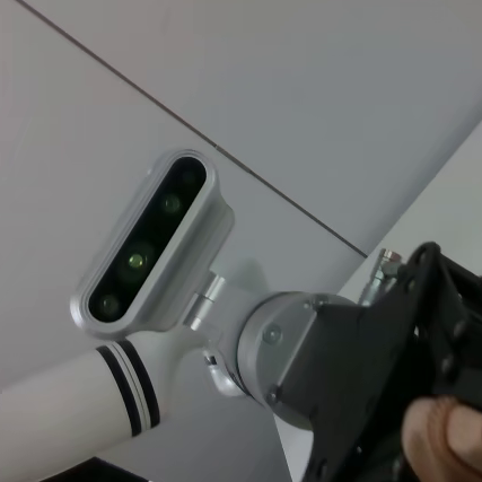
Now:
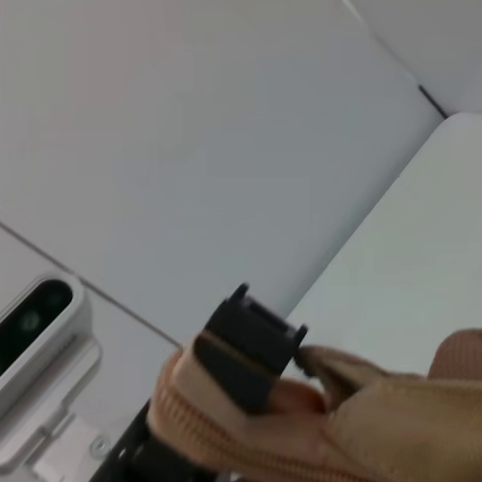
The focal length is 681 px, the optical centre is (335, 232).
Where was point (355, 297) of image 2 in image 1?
out of view
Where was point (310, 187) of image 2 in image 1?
[448, 60]
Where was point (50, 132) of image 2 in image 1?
[190, 4]
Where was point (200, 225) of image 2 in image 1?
[334, 99]
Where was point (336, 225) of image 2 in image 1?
[474, 100]
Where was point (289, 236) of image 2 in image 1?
[423, 112]
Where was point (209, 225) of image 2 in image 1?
[343, 99]
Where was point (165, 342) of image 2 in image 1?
[300, 215]
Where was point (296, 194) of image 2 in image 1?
[432, 67]
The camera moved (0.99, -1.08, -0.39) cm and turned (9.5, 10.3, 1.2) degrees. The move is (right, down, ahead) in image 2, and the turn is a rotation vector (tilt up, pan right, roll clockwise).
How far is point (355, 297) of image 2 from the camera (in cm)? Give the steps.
Same point in image 1: out of view, so can't triangulate
Depth by eye: about 71.0 cm
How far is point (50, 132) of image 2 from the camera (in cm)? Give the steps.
Same point in image 1: (190, 4)
Lens distortion: small
With the camera's turn undone = (190, 4) rotated by (-9.5, -10.3, -1.2) degrees = (60, 120)
Parallax in y = 120 - 132 = -12 px
Pixels from centre = 120 - 232 = -112 px
Depth = (focal length * move down - pixels from centre * move ahead) / parallax = (681 * (-1.08) - (-112) * (-0.39)) / (-12) = (-735.48 - 43.68) / (-12) = -779.16 / (-12) = 64.9 cm
